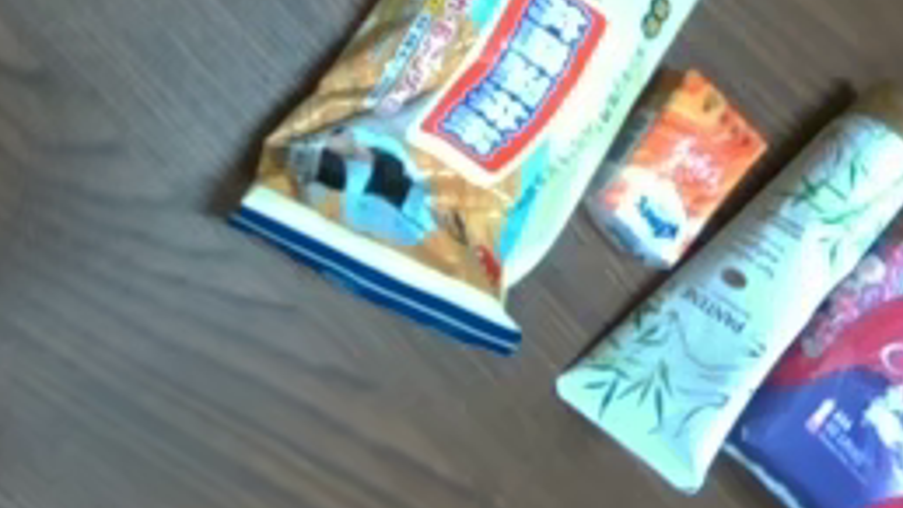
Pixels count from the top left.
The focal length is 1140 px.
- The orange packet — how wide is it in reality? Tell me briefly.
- roughly 5.3 cm
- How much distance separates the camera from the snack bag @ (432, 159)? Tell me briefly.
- Looks like 46.7 cm.
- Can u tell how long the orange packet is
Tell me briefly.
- It's about 8.0 cm long.
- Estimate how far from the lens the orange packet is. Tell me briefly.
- Looks like 49.6 cm.
